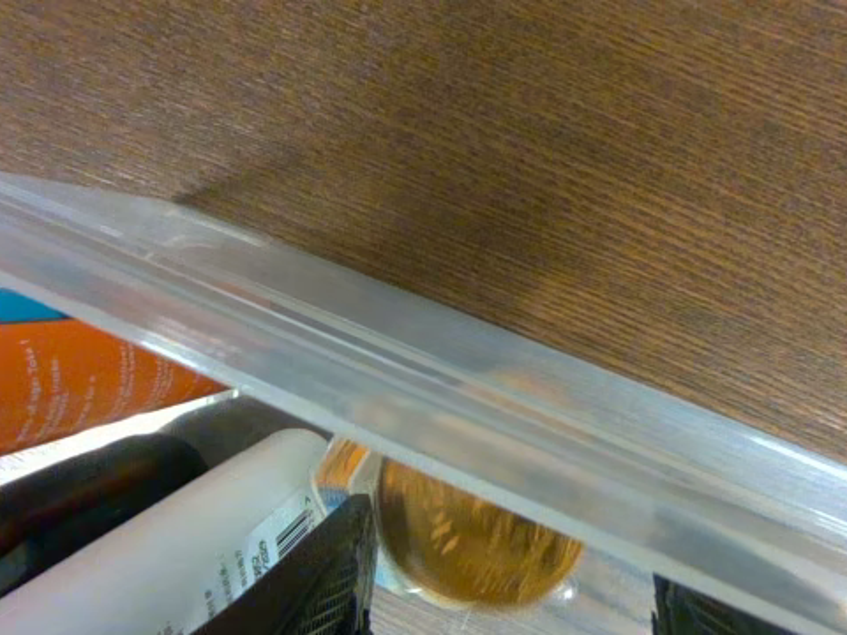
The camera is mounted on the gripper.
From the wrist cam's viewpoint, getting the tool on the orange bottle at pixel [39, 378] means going up.
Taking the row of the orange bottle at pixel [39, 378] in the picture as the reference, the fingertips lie below it.
